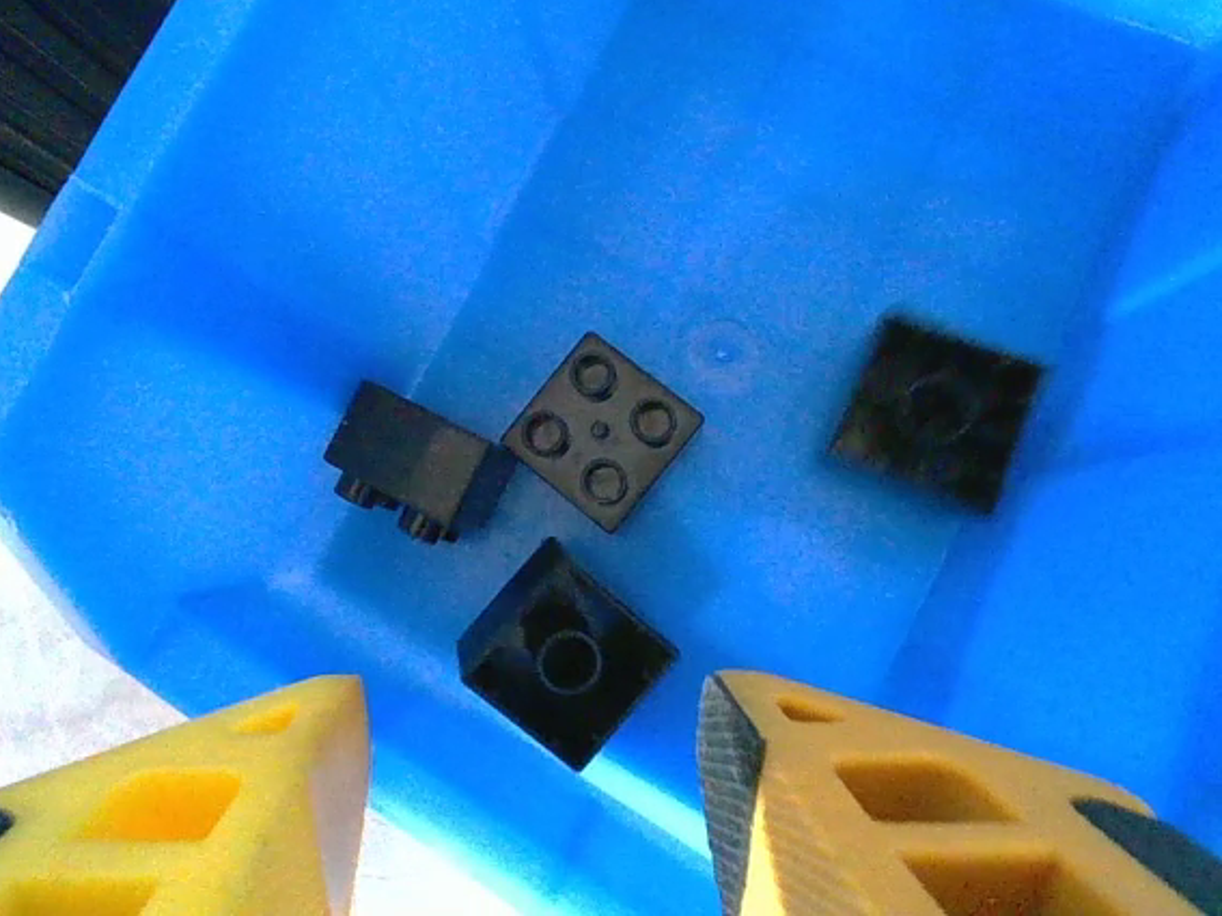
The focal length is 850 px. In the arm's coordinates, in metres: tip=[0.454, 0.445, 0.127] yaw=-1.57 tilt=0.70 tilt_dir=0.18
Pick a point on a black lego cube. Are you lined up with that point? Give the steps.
Black lego cube: at (559, 656)
Where the gripper would land if it went straight down: (574, 682)
Error right in the image ~ -0.003 m
Error up in the image ~ 0.004 m
Image right, in the arm's axes = (cos(yaw), sin(yaw)) = (cos(-1.57), sin(-1.57)) = (0.001, -1.000)
Image up, in the arm's axes = (-sin(yaw), cos(yaw)) = (1.000, 0.001)
Move = error right * image right + error up * image up = -0.003 * (0.001, -1.000) + 0.004 * (1.000, 0.001) = (0.004, 0.003) m
Goal = tip + move = (0.454, 0.445) + (0.004, 0.003) = (0.458, 0.448) m
Length of the move = sqrt(0.004**2 + 0.003**2) = 0.005 m
Lined up (within 0.02 m)? 0.005 < 0.02, so yes
